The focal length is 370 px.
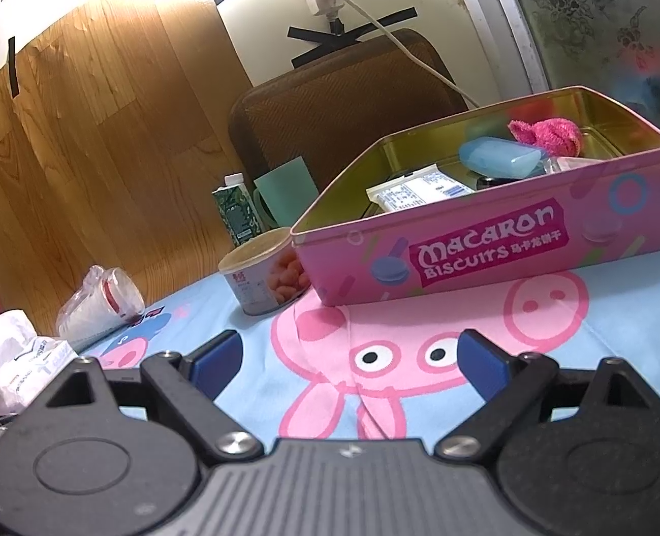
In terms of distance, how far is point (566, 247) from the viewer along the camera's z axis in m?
0.205

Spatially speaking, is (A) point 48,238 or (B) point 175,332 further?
(A) point 48,238

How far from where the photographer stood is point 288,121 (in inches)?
21.06

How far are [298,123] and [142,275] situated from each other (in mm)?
369

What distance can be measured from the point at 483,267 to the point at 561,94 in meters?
0.319

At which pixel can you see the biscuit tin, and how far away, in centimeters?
[500, 244], 22.2 centimeters

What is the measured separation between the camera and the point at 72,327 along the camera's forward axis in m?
0.494

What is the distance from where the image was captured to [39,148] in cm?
49.9

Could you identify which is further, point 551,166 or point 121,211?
point 121,211

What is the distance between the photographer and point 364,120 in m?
0.542

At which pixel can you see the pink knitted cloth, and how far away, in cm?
(548, 135), 31.8 cm

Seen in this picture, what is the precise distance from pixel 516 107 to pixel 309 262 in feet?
1.141

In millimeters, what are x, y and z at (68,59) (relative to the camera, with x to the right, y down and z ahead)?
(-446, -337, 450)

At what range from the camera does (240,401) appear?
24.1 cm

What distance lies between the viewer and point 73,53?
0.447m

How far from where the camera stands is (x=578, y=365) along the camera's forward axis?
6.05 inches

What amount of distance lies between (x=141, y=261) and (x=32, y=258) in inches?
10.02

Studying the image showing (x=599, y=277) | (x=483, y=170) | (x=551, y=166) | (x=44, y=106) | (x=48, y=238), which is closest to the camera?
(x=599, y=277)

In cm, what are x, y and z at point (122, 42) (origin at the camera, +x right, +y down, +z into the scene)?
(-33.5, -34.8, 45.5)
